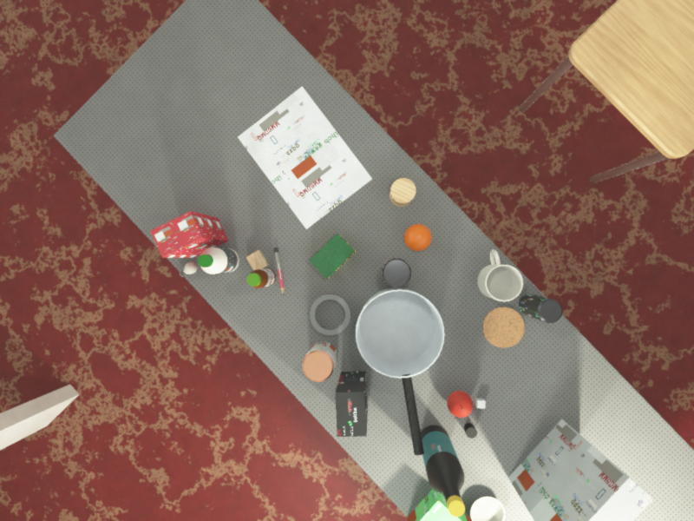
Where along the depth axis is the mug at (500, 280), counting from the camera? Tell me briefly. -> The mug at (500, 280) sits 108.1 cm from the camera.
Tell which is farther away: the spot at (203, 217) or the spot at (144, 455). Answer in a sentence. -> Ranking the spot at (203, 217) and the spot at (144, 455) by depth, the farther comes out as the spot at (144, 455).
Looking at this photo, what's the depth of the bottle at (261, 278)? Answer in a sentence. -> The distance between the lens and the bottle at (261, 278) is 100.9 cm.
